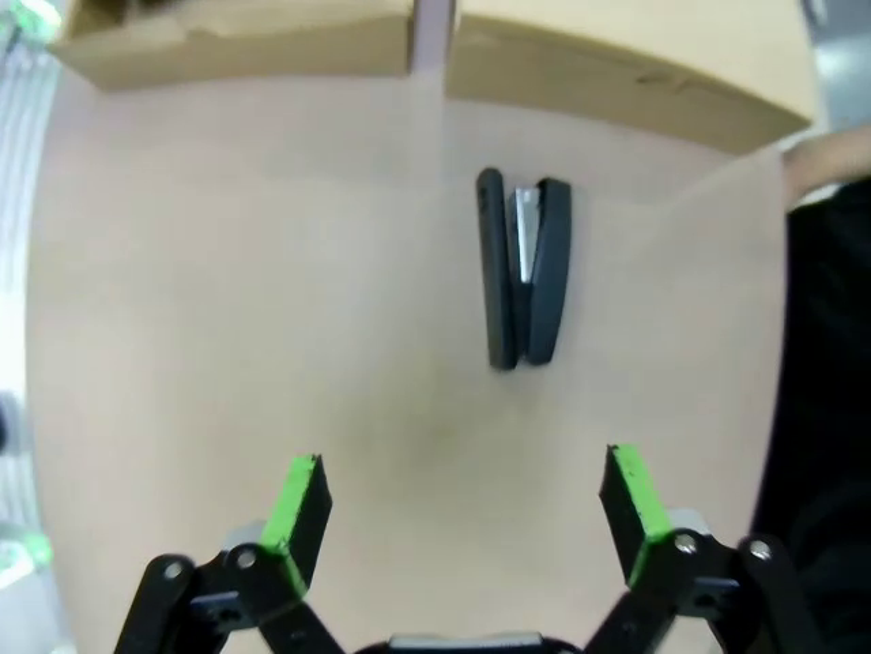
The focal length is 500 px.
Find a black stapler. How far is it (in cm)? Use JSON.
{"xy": [527, 237], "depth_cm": 28.9}
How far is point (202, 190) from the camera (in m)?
0.30
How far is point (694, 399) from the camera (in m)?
0.33
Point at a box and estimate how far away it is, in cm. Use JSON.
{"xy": [123, 44], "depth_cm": 22.4}
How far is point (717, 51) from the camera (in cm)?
21.8
